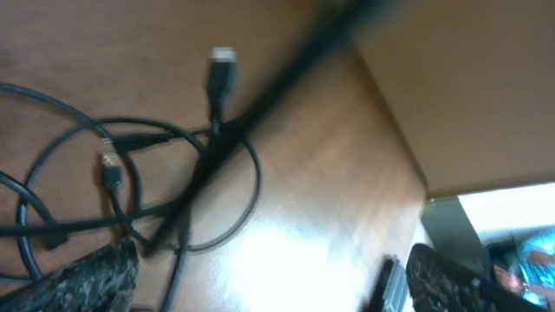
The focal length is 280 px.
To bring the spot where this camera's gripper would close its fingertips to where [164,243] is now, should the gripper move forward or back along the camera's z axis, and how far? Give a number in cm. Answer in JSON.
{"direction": "forward", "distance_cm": 18.0}

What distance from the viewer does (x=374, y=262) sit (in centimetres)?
51.3

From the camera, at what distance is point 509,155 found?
666 mm

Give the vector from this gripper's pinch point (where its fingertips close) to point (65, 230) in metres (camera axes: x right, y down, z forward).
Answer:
(-0.172, 0.026, 0.132)

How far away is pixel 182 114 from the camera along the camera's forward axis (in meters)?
0.329

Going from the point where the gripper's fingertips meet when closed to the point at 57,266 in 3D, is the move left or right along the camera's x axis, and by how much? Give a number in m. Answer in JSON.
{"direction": "left", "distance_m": 0.171}

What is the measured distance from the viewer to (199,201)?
12.34 inches

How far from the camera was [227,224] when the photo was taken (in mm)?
328

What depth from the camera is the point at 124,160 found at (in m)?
0.272

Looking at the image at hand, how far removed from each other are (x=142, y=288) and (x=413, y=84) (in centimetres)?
71.7

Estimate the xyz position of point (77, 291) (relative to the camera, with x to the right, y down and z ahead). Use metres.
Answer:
(-0.047, 0.032, 0.066)

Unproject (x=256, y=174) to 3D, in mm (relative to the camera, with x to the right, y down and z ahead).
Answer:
(-29, 24, 378)

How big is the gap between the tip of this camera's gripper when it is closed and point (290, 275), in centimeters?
30.1

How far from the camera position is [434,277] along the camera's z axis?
81 millimetres

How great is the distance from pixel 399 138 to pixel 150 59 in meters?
0.635

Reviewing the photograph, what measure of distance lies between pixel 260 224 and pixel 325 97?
11.93 inches

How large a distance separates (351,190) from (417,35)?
0.417 metres

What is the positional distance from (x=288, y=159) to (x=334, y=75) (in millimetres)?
267

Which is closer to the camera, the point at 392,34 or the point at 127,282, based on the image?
the point at 127,282

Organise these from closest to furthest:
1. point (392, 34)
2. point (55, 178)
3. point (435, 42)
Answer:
point (55, 178)
point (435, 42)
point (392, 34)

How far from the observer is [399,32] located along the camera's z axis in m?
0.673

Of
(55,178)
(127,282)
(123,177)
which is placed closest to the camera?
(127,282)

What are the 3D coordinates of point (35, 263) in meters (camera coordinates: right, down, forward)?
(-0.182, 0.081, 0.209)

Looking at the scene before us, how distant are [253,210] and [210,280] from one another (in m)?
0.098

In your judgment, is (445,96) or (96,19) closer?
(96,19)

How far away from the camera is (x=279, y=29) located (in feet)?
1.681

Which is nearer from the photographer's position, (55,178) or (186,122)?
(55,178)
